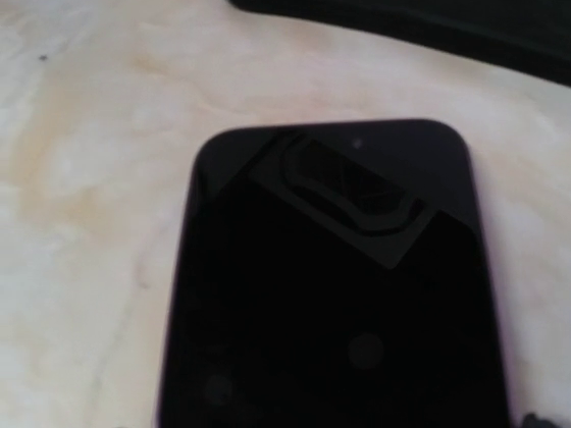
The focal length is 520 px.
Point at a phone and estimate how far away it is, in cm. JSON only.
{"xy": [333, 306], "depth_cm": 11.0}
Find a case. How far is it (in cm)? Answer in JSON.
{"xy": [552, 11], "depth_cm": 17.2}
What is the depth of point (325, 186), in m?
0.128
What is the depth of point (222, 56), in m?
0.170
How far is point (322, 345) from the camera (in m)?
0.105
